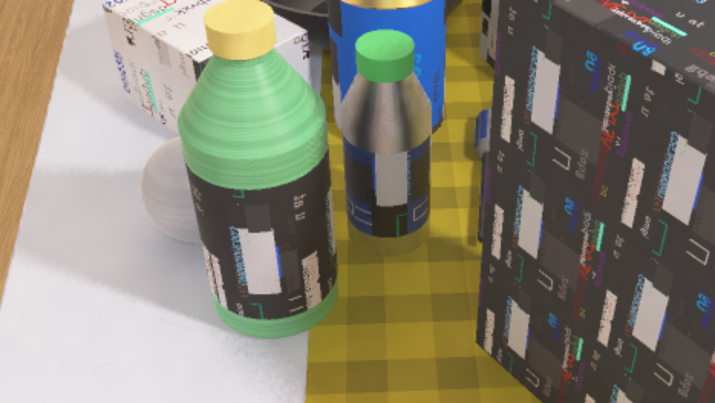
- Compared with the bottle @ (x=386, y=147), is the box @ (x=689, y=218) farther from the camera? Format: JSON
- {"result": false}
- Compared with pixel (x=521, y=347), is pixel (x=558, y=16) farther from the camera? Format: JSON
- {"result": false}
- Compared with pixel (x=613, y=350), is pixel (x=355, y=152) farther from the camera? Format: JSON
- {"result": true}
- Compared with pixel (x=84, y=65), is pixel (x=359, y=350) farther from the camera? Format: JSON
- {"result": false}
- Depth to pixel (x=435, y=176), please. Use centimetres. Format: JSON
- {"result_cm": 60.5}
- How far does the bottle @ (x=386, y=147) sit from the box @ (x=689, y=218), in centimetres? Format: JSON
- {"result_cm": 20.3}
- I want to know how far pixel (x=84, y=65) is from pixel (x=435, y=176). Use centimetres. Format: JSON
- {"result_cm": 28.8}
